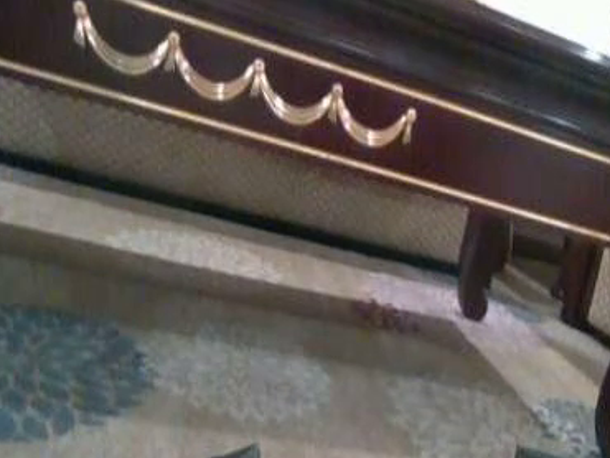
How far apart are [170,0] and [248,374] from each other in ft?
1.493

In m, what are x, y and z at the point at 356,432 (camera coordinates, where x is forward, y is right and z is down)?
(0.816, 0.083, 0.240)

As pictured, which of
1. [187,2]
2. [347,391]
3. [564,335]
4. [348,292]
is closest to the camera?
[187,2]

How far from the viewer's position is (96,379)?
2.615ft

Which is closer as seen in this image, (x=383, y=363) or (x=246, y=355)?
(x=246, y=355)

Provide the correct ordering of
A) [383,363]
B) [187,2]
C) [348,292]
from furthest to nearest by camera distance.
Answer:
[348,292] → [383,363] → [187,2]

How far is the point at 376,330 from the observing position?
126.4 cm

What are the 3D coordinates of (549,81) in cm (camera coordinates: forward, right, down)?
(76.8, 36.5, -16.5)

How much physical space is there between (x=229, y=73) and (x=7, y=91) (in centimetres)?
130.9

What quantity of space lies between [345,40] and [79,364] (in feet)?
1.725

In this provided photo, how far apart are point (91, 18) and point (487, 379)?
910 mm

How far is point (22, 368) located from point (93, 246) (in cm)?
56.1

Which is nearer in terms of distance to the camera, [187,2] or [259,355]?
[187,2]

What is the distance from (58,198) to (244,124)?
1.073 meters

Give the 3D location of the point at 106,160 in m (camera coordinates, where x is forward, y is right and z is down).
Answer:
(1.822, -0.636, -0.163)

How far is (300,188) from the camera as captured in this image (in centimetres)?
190.2

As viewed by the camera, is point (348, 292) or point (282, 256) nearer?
point (348, 292)

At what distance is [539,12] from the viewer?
277.8 cm

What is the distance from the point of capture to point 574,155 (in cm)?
79.7

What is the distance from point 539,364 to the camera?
131.0 cm

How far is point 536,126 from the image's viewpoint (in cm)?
78.4

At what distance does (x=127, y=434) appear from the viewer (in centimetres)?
69.4

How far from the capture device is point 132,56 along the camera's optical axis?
71.3 cm
